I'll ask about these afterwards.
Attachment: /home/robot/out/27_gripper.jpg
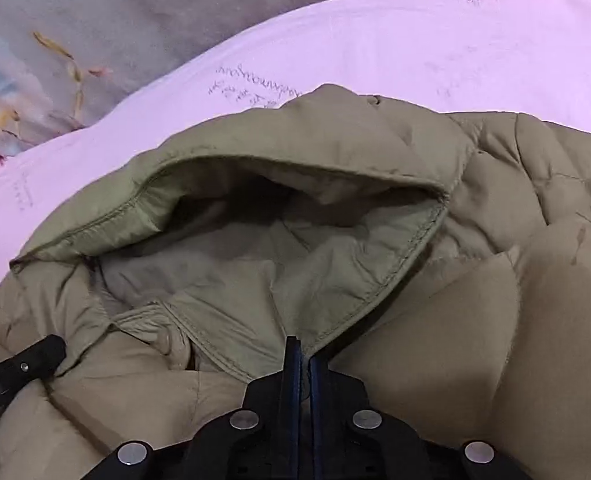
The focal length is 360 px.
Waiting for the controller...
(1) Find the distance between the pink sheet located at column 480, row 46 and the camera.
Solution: Around 18.8 cm
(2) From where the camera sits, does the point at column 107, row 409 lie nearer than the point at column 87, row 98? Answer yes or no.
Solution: Yes
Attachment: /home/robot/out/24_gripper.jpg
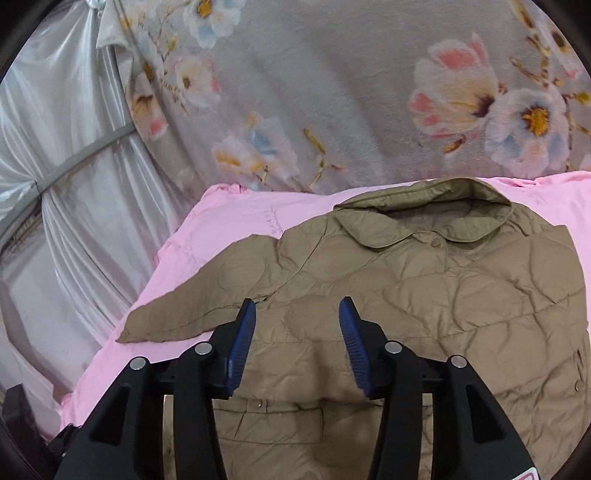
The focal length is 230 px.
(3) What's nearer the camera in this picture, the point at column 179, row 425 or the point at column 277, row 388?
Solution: The point at column 179, row 425
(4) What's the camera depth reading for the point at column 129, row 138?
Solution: Around 46.6 cm
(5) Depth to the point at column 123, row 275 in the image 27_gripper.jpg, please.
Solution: Around 17.2 cm
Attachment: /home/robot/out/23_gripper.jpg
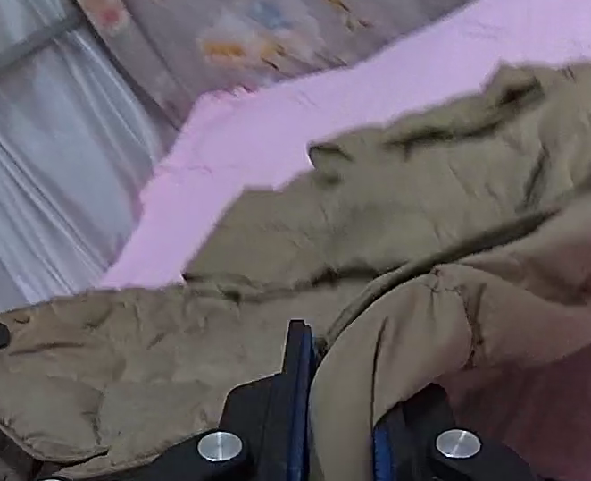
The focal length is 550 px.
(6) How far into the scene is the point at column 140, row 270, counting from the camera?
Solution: Around 89.5 cm
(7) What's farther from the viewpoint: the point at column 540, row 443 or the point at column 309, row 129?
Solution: The point at column 309, row 129
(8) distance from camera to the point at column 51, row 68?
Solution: Around 95.4 cm
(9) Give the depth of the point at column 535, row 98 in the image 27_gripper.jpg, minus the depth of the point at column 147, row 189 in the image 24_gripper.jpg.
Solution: -40.2 cm
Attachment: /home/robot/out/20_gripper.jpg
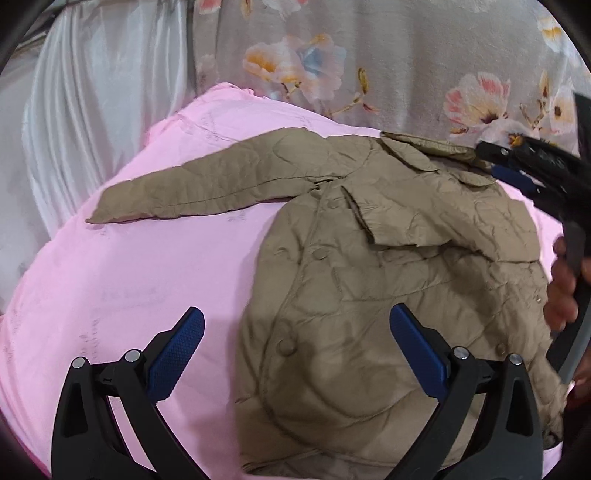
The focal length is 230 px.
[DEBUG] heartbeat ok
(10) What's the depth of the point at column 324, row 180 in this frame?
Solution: Around 32.3 cm
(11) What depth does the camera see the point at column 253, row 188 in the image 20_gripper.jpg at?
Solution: Around 31.6 cm
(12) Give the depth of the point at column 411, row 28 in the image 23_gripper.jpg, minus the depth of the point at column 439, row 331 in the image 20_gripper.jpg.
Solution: 76.0 cm
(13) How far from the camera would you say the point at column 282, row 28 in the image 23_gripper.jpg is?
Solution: Around 100.5 cm
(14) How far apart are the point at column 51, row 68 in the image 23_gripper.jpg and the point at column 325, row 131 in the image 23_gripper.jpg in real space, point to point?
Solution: Around 55.3 cm
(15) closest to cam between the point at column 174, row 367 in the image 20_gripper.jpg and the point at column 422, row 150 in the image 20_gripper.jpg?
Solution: The point at column 174, row 367 in the image 20_gripper.jpg
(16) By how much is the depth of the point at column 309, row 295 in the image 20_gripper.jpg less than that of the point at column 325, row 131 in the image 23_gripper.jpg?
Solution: 67.5 cm
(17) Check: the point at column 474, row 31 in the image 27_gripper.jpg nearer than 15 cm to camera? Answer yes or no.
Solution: No
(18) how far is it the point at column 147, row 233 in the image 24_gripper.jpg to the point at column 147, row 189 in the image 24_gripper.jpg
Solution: Around 13.1 cm
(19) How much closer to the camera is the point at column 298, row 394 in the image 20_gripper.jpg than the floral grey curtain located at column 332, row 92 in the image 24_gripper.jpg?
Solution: 20.6 cm
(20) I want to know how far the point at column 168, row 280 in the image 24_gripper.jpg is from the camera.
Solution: Around 48.7 cm
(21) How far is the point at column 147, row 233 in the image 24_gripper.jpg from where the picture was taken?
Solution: Around 56.2 cm
